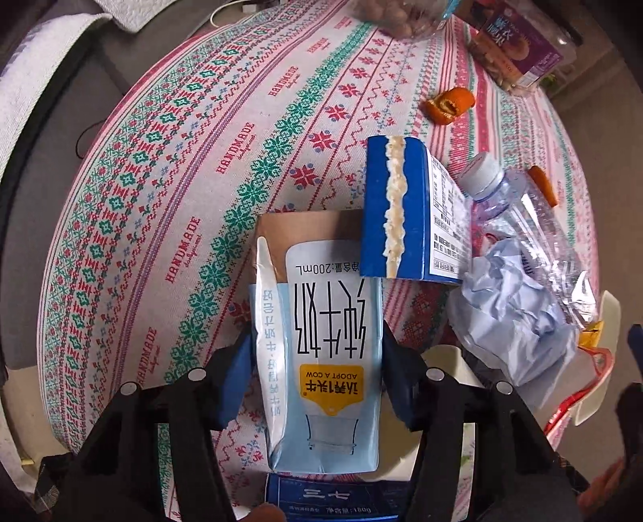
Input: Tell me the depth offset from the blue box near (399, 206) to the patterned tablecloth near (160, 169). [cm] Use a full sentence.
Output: The patterned tablecloth near (160, 169) is farther from the camera than the blue box near (399, 206) by 4.4 cm.
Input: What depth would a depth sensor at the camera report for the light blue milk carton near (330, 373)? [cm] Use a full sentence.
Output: From the viewpoint of this photo, the light blue milk carton near (330, 373) is 9.4 cm away.
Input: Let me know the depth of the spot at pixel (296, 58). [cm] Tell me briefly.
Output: The depth of the spot at pixel (296, 58) is 15.5 cm.
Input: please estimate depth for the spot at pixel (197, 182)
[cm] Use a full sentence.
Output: Looking through the camera, the spot at pixel (197, 182) is about 13.4 cm away.
